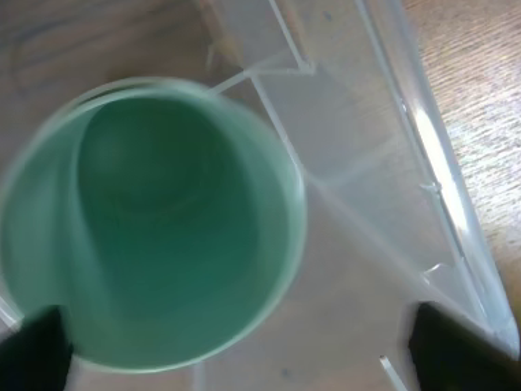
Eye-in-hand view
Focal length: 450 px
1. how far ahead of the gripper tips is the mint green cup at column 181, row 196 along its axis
11.8cm
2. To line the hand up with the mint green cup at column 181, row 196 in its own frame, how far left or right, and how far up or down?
3.0cm left / 3.4cm down
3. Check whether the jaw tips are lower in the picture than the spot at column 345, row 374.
no
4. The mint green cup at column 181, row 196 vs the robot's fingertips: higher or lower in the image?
higher
